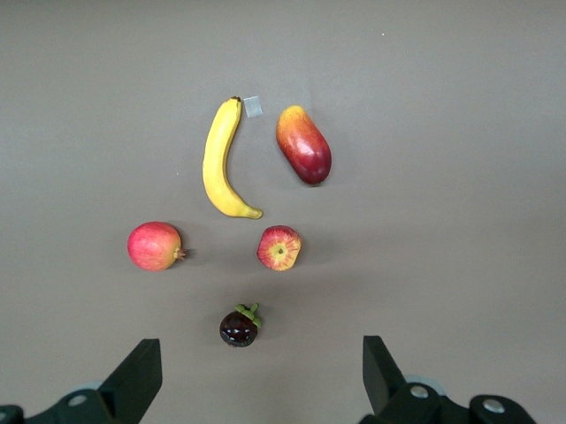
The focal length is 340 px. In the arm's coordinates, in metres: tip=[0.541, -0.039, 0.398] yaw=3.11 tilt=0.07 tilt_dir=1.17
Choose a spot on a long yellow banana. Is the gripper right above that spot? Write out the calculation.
Long yellow banana: pixel (223, 196)
Going straight down, the gripper lands at: (285, 216)
Gap right in the image ≈ -0.094 m
Gap up in the image ≈ 0.039 m
Image right, in the arm's axes = (cos(yaw), sin(yaw)) = (cos(3.11), sin(3.11)) = (-1.000, 0.032)
Image up, in the arm's axes = (-sin(yaw), cos(yaw)) = (-0.032, -1.000)
Move = gap right × image right + gap up × image up = -0.094 × (-1.000, 0.032) + 0.039 × (-0.032, -1.000) = (0.093, -0.042) m
Goal = tip + move = (0.541, -0.039) + (0.093, -0.042) = (0.634, -0.081) m
Length of the move = √(0.093² + (-0.042)²) = 0.102 m
Lined up (within 0.02 m)? 0.102 ≥ 0.02, so no
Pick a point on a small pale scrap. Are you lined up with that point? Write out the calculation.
Small pale scrap: pixel (252, 105)
Going straight down, the gripper lands at: (285, 216)
Gap right in the image ≈ -0.049 m
Gap up in the image ≈ 0.179 m
Image right, in the arm's axes = (cos(yaw), sin(yaw)) = (cos(3.11), sin(3.11)) = (-1.000, 0.032)
Image up, in the arm's axes = (-sin(yaw), cos(yaw)) = (-0.032, -1.000)
Move = gap right × image right + gap up × image up = -0.049 × (-1.000, 0.032) + 0.179 × (-0.032, -1.000) = (0.043, -0.181) m
Goal = tip + move = (0.541, -0.039) + (0.043, -0.181) = (0.584, -0.220) m
Length of the move = √(0.043² + (-0.181)²) = 0.186 m
Lined up (within 0.02 m)? 0.186 ≥ 0.02, so no
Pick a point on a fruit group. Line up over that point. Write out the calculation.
Fruit group: pixel (154, 243)
Going straight down, the gripper lands at: (285, 216)
Gap right in the image ≈ -0.195 m
Gap up in the image ≈ -0.027 m
Image right, in the arm's axes = (cos(yaw), sin(yaw)) = (cos(3.11), sin(3.11)) = (-1.000, 0.032)
Image up, in the arm's axes = (-sin(yaw), cos(yaw)) = (-0.032, -1.000)
Move = gap right × image right + gap up × image up = -0.195 × (-1.000, 0.032) + (-0.027) × (-0.032, -1.000) = (0.196, 0.021) m
Goal = tip + move = (0.541, -0.039) + (0.196, 0.021) = (0.737, -0.018) m
Length of the move = √(0.196² + 0.021²) = 0.197 m
Lined up already (within 0.02 m)? 0.197 ≥ 0.02, so no
